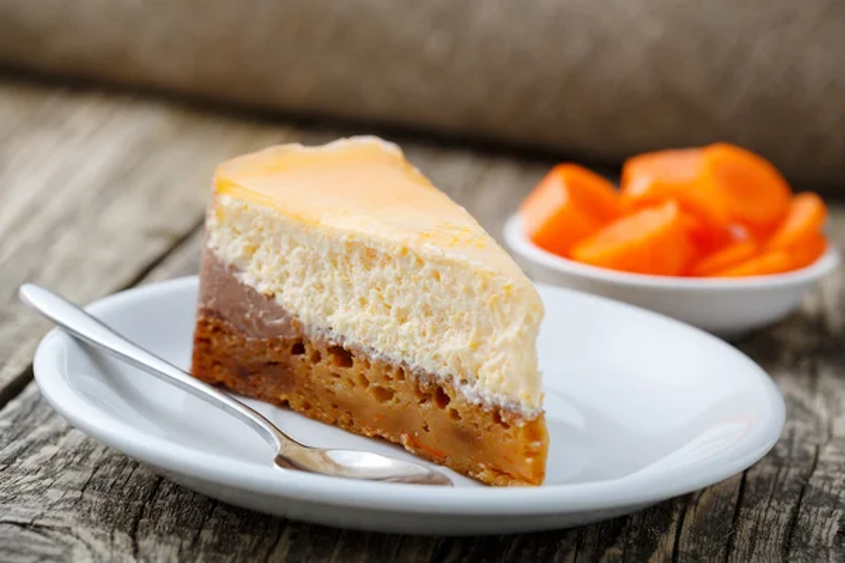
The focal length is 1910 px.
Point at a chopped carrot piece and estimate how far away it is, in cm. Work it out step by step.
Location: (641, 242)
Edges: (572, 252), (687, 237)
Size in pixels = √((687 − 572)² + (252 − 237)²) = 116 px
Real size ≈ 3.8 cm
Depth = focal length × real size ÷ size in pixels = 1910 × 3.8 ÷ 116 = 62.6 cm
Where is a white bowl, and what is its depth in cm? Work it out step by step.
Location: (679, 293)
Edges: (510, 248), (800, 301)
Size in pixels = √((800 − 510)² + (301 − 248)²) = 295 px
Real size ≈ 9.5 cm
Depth = focal length × real size ÷ size in pixels = 1910 × 9.5 ÷ 295 = 61.5 cm
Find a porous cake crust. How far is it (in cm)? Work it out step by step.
Location: (372, 399)
Edges: (195, 337), (544, 460)
Size in pixels = √((544 − 195)² + (460 − 337)²) = 370 px
Real size ≈ 9.8 cm
Depth = focal length × real size ÷ size in pixels = 1910 × 9.8 ÷ 370 = 50.6 cm
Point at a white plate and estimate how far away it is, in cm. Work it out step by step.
Location: (593, 401)
Edges: (41, 390), (779, 429)
Size in pixels = √((779 − 41)² + (429 − 390)²) = 739 px
Real size ≈ 19.1 cm
Depth = focal length × real size ÷ size in pixels = 1910 × 19.1 ÷ 739 = 49.4 cm
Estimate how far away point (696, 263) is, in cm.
63.9
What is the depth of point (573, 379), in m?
0.537
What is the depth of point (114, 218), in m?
0.735
